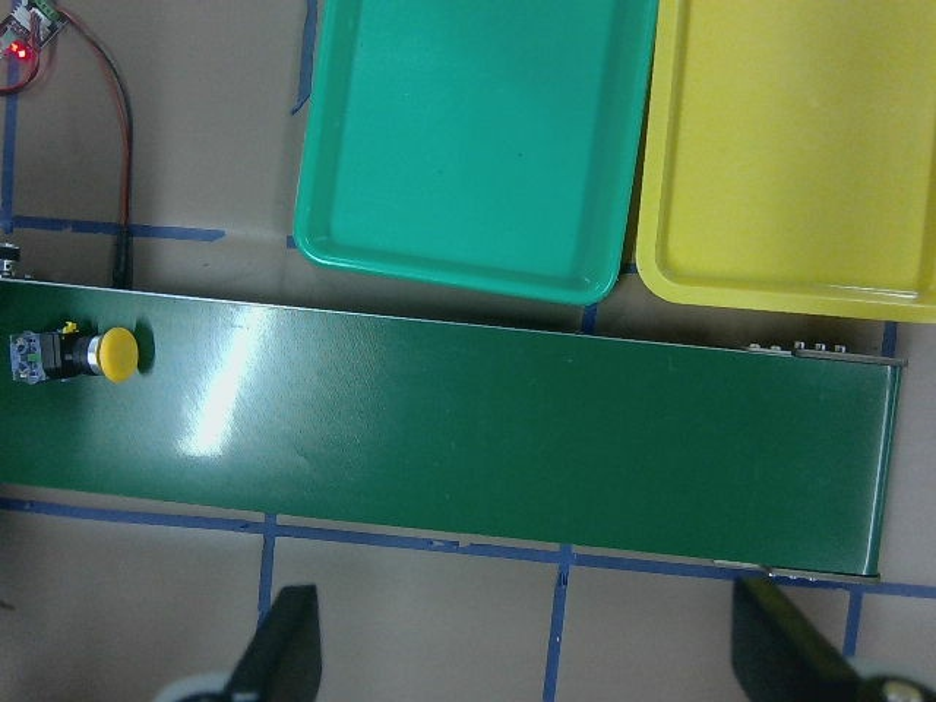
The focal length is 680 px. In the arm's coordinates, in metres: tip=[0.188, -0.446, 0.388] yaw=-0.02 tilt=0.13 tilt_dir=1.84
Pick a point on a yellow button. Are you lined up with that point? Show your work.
Yellow button: pixel (119, 351)
Spot straight below the gripper: (507, 438)
Offset right in the image: about -0.270 m
Offset up in the image: about 0.069 m
Image right, in the arm's axes = (cos(yaw), sin(yaw)) = (cos(-0.02), sin(-0.02)) = (1.000, -0.020)
Image up, in the arm's axes = (-sin(yaw), cos(yaw)) = (0.020, 1.000)
Move = offset right * image right + offset up * image up = -0.270 * (1.000, -0.020) + 0.069 * (0.020, 1.000) = (-0.269, 0.074) m
Goal = tip + move = (0.188, -0.446) + (-0.269, 0.074) = (-0.081, -0.372) m
Length of the move = sqrt((-0.269)^2 + 0.074^2) = 0.279 m
Lined up (within 0.02 m)? 0.279 >= 0.02, so no
